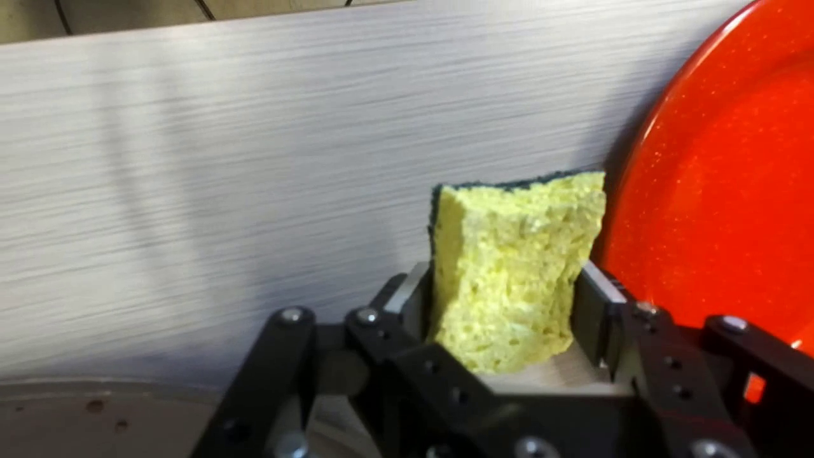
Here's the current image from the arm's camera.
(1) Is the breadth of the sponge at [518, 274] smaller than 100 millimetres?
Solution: Yes.
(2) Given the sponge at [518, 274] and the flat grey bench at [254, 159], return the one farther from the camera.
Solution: The flat grey bench.
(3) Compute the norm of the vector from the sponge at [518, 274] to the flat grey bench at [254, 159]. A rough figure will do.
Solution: 11 centimetres.
